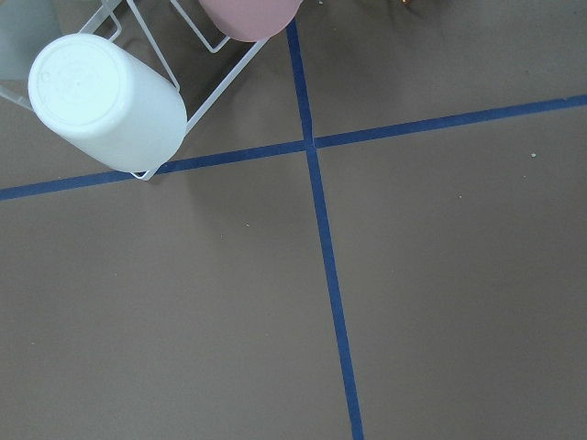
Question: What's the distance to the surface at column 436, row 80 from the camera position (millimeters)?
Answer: About 384 mm.

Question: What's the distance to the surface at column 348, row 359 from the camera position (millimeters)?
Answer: About 378 mm.

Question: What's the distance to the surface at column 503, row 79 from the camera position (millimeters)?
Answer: About 384 mm.

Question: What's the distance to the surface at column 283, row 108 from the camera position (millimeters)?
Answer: About 384 mm.

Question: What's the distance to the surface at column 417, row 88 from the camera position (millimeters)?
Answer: About 384 mm.

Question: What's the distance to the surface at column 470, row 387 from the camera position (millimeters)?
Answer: About 377 mm.

